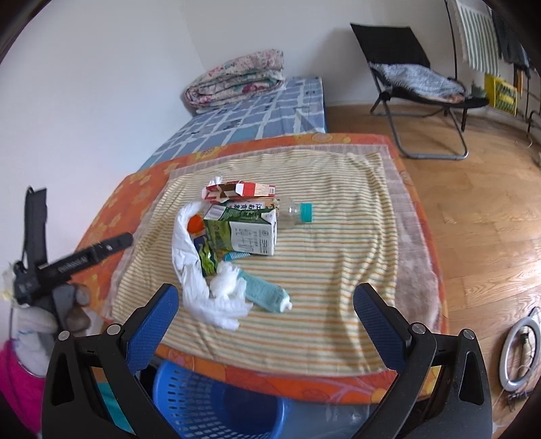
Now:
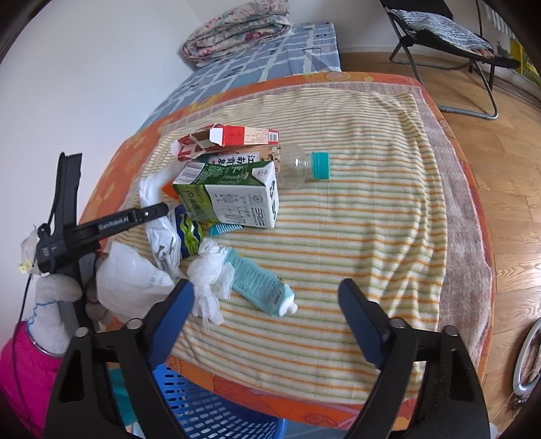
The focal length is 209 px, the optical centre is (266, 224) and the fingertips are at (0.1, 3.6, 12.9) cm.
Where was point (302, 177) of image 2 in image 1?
[293, 221]
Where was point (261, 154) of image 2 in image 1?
[266, 203]
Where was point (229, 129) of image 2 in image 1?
[246, 184]
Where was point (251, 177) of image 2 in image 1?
[261, 219]
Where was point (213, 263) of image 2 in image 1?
[230, 278]
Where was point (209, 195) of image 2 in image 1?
[230, 229]
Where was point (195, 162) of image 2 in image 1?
[219, 205]
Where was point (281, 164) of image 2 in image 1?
[279, 211]
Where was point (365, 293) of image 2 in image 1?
[338, 294]
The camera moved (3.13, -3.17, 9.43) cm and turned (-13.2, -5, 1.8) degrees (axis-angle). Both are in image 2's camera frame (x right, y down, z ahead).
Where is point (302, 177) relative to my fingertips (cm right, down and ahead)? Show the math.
In image 1: (293, 221)
Lens distortion: small
With the camera's turn undone = (293, 221) rotated by (13.2, 5, -1.8) degrees = (312, 170)
Disparity in x = 312 − 302 = 10 px
Pixels from centre = 312 − 266 = 46 px
Depth = (focal length × move right − pixels from centre × move ahead) / disparity = (209 × 3.13 − 46 × 9.43) / 10 = (654.17 − 433.78) / 10 = 220.39 / 10 = 22.0 cm
Right of the camera ≈ 3.9 cm
Down from the camera ≈ -5.1 cm
From the fingertips = (right, down, depth) − fingertips = (3.9, -5.1, 22.0) − (0.1, 3.6, 12.9) = (3.8, -8.7, 9.1) cm
Would closing now pinch that exact spot? no
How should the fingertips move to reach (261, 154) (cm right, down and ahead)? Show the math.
In image 1: (266, 203)
Lens distortion: small
With the camera's turn undone = (266, 203) rotated by (13.2, 5, -1.8) degrees = (283, 152)
Disparity in x = 283 − 261 = 22 px
Pixels from centre = 283 − 266 = 17 px
Depth = (focal length × move right − pixels from centre × move ahead) / disparity = (209 × 3.13 − 17 × 9.43) / 22 = (654.17 − 160.31) / 22 = 493.86 / 22 = 22.4 cm
Right of the camera ≈ -0.5 cm
Down from the camera ≈ -7.8 cm
From the fingertips = (right, down, depth) − fingertips = (-0.5, -7.8, 22.4) − (0.1, 3.6, 12.9) = (-0.6, -11.4, 9.5) cm
Would closing now pinch that exact spot? no
